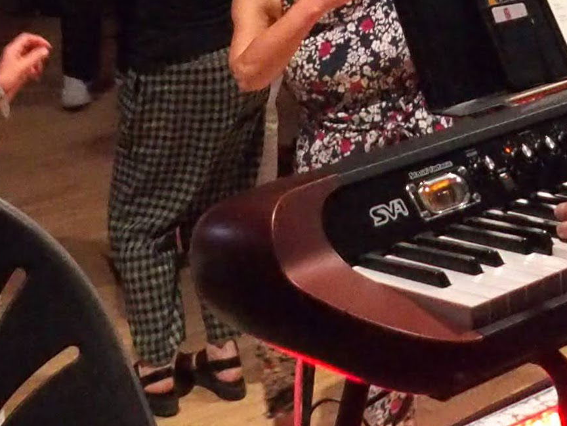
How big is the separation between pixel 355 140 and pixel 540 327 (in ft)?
5.19

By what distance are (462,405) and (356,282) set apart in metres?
2.32

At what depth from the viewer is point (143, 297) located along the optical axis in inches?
158

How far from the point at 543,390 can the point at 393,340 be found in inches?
72.4

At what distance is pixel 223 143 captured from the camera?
407cm

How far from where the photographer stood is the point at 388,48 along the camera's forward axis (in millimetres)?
3331

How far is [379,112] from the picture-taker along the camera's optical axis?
3.34 m

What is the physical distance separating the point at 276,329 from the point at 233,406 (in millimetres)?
2362

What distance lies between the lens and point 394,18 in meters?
3.36

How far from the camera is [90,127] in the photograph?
6272 mm

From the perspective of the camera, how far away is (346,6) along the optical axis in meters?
3.39

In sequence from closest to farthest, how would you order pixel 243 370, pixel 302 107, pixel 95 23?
pixel 302 107
pixel 243 370
pixel 95 23

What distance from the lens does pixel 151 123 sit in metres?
4.01

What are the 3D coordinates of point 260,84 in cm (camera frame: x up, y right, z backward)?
(26, -5, -342)

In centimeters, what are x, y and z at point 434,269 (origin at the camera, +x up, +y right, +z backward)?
(-6, 16, -182)

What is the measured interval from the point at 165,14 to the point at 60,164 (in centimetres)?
192

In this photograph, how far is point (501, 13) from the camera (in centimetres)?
226

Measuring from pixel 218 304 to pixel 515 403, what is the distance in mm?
1716

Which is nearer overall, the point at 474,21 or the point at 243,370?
the point at 474,21

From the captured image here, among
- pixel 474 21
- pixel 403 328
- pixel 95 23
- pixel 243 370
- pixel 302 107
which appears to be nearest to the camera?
pixel 403 328

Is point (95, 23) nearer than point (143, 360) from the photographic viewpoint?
No

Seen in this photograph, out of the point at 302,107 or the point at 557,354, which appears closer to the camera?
the point at 557,354

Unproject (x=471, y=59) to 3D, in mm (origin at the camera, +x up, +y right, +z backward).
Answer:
(202, 247, -2241)
